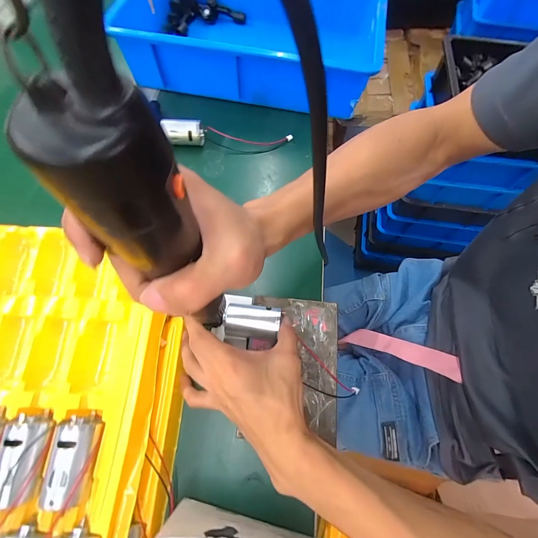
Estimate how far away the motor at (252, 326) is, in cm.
30.4
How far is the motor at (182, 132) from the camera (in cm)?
42.2
